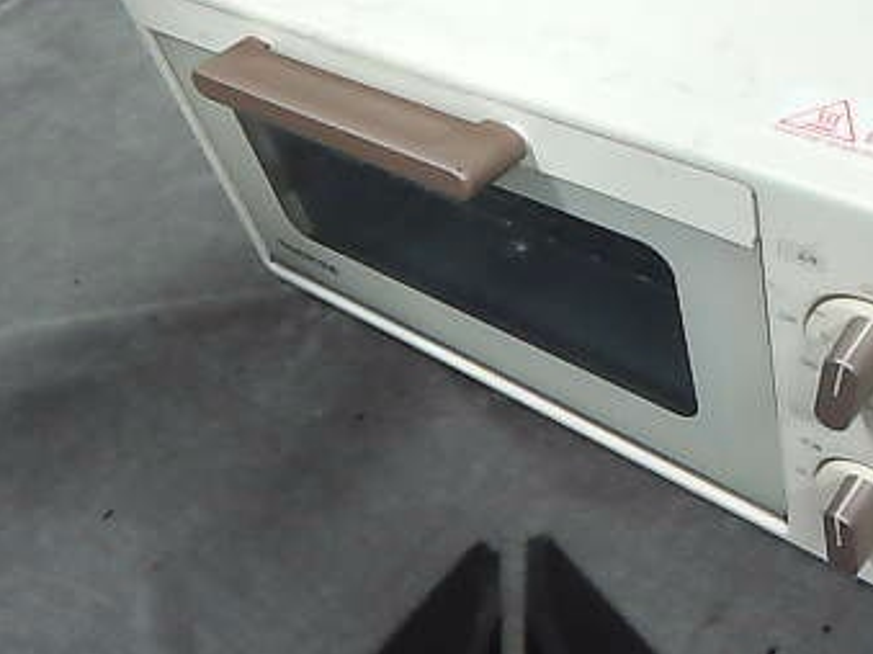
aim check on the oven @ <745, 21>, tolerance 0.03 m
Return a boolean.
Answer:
false
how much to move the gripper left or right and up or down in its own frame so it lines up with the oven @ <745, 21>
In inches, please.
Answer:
2.8 right / 1.0 up
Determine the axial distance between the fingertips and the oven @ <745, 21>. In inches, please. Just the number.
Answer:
9.7
